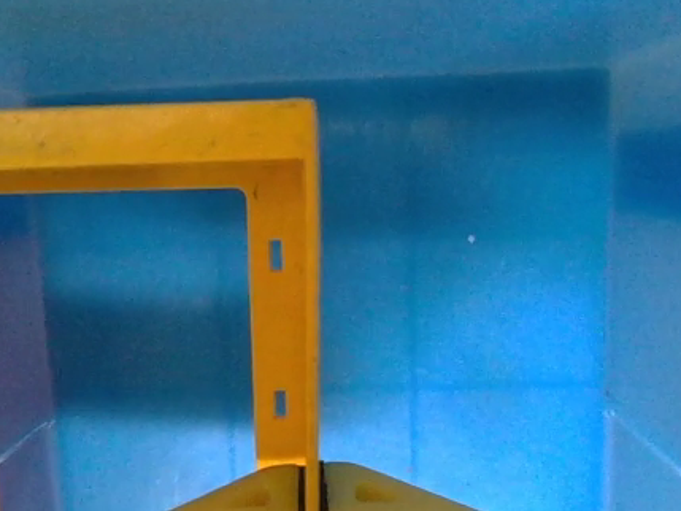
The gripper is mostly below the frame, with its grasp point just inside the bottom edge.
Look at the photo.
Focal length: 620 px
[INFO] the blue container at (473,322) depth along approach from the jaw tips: 5 centimeters
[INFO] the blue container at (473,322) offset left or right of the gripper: 4 centimeters to the right
